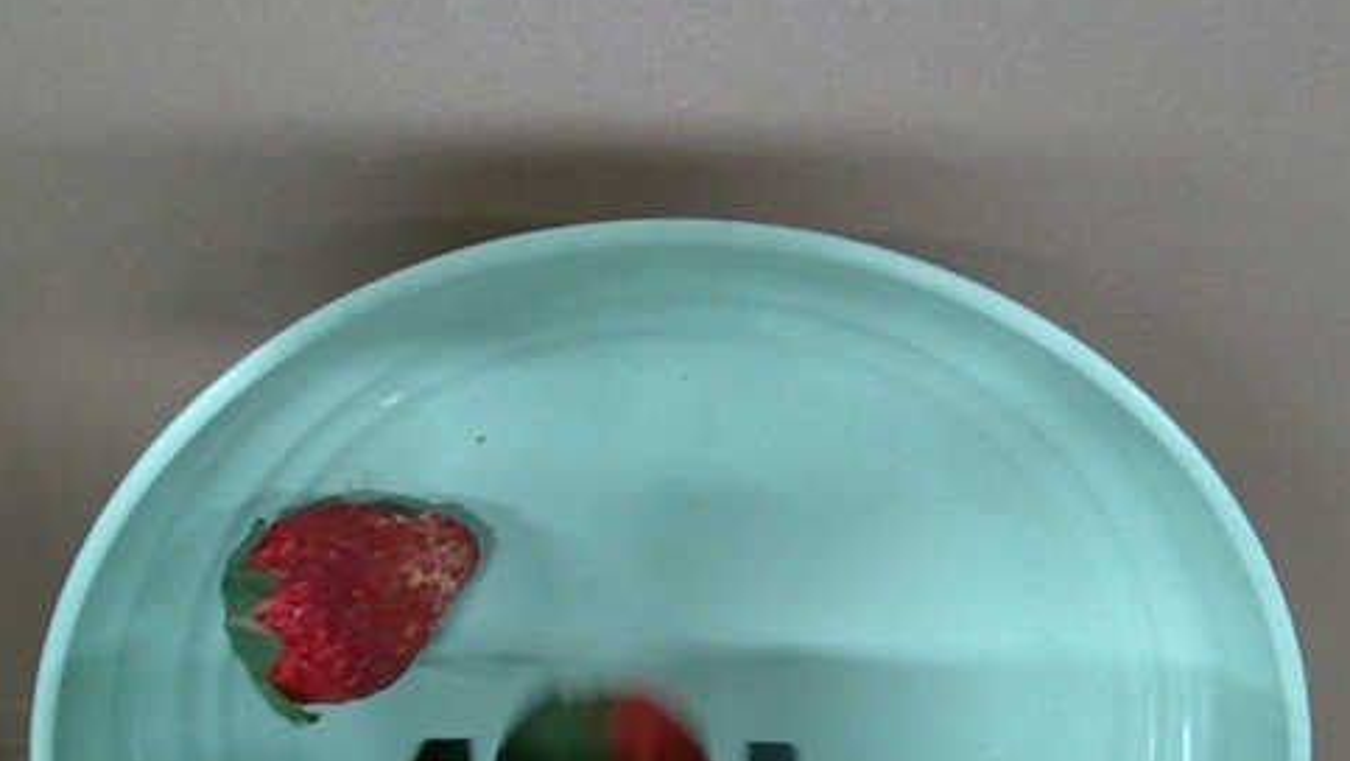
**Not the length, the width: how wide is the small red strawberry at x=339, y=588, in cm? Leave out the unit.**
3.7

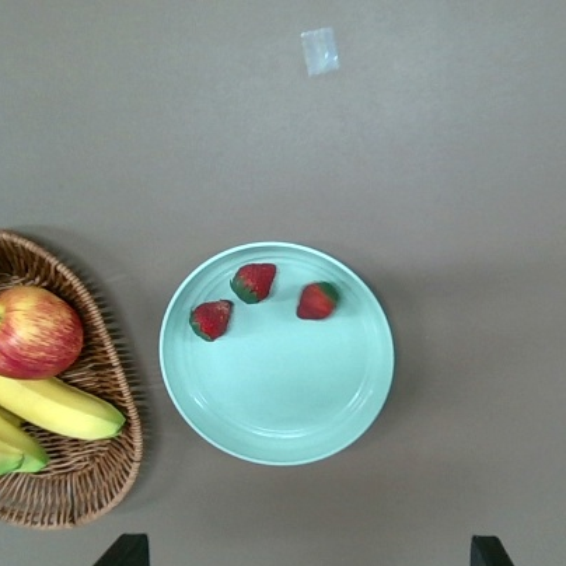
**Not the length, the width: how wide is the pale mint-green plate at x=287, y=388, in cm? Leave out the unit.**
19.7

